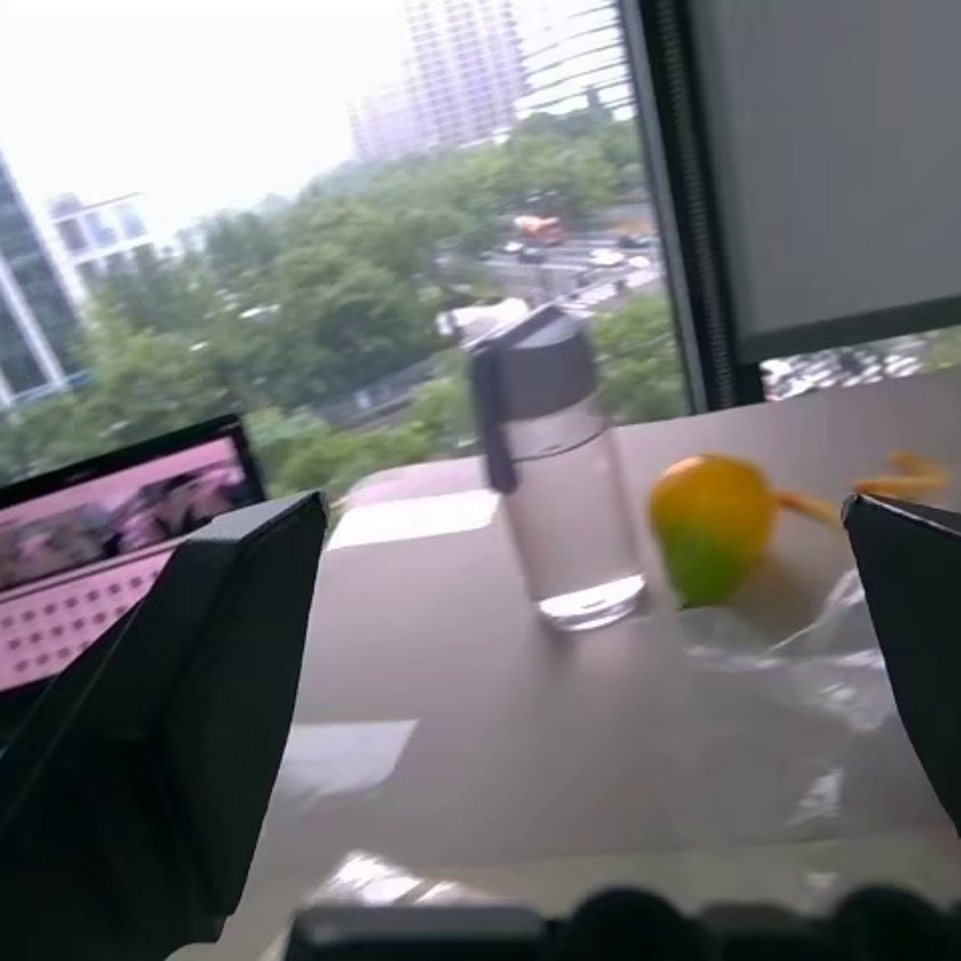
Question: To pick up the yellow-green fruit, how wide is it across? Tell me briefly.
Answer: The yellow-green fruit is roughly 6.3 cm across.

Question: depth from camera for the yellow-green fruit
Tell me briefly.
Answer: Looking through the camera, the yellow-green fruit is about 40.8 cm away.

